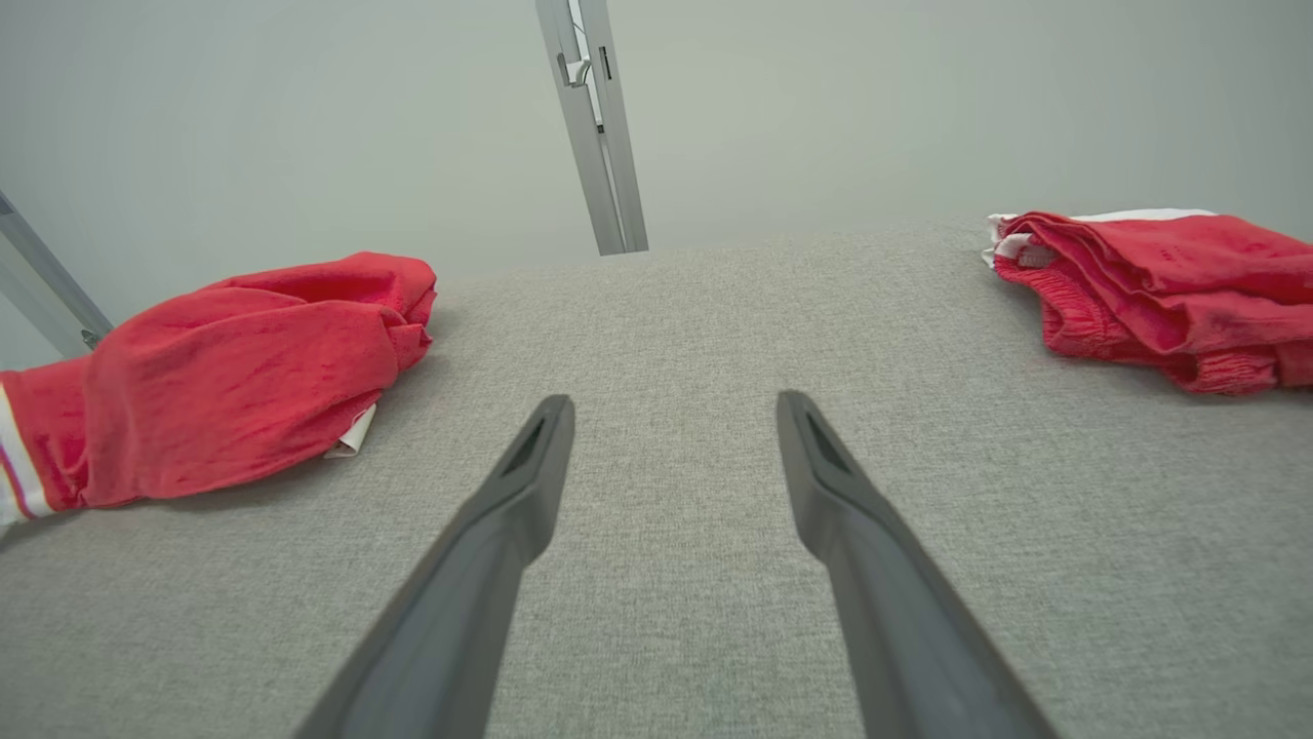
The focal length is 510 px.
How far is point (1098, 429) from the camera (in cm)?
20.1
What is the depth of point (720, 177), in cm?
67.6
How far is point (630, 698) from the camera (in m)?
0.155
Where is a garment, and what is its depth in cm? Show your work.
Pixel: (221, 388)
Opposite edges: (192, 292), (237, 483)
Size in the image = sqrt((237 - 192)^2 + (483 - 292)^2) = 196 px
Actual size: about 9.4 cm
Distance = focal length * actual size / size in the image = 510 * 9.4 / 196 = 24.5 cm
